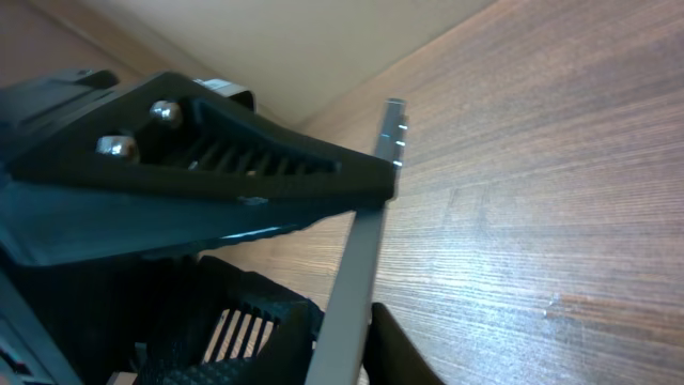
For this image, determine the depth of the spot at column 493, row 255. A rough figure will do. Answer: It's 26 centimeters away.
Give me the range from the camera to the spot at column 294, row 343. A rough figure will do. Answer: Estimated at 7 centimeters.
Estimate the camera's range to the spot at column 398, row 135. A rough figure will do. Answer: It's about 12 centimeters away.
